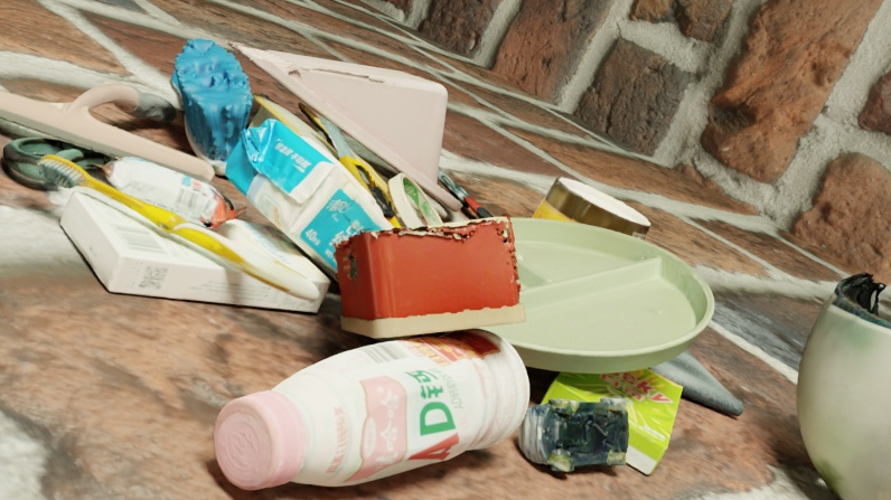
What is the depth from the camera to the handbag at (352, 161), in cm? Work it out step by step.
Edges: (255, 95), (434, 217)
Physical size parallel to the image plane ≈ 20.8 cm
Size in pixels = √((434 - 255)² + (217 - 95)²) = 217 px
Focal length ≈ 1030 px
Distance = focal length × physical size / size in pixels = 1030 × 20.8 / 217 = 98.7 cm
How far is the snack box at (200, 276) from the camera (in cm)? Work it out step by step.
Edges: (62, 230), (329, 283)
Physical size parallel to the image plane ≈ 17.4 cm
Size in pixels = √((329 - 62)² + (283 - 230)²) = 272 px
Distance = focal length × physical size / size in pixels = 1030 × 17.4 / 272 = 65.9 cm
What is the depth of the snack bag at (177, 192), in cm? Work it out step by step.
Edges: (109, 162), (234, 217)
Physical size parallel to the image plane ≈ 8.8 cm
Size in pixels = √((234 - 109)² + (217 - 162)²) = 137 px
Distance = focal length × physical size / size in pixels = 1030 × 8.8 / 137 = 66.2 cm
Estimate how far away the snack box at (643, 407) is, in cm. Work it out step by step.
Edges: (556, 376), (669, 444)
Physical size parallel to the image plane ≈ 9.6 cm
Size in pixels = √((669 - 556)² + (444 - 376)²) = 132 px
Distance = focal length × physical size / size in pixels = 1030 × 9.6 / 132 = 74.9 cm
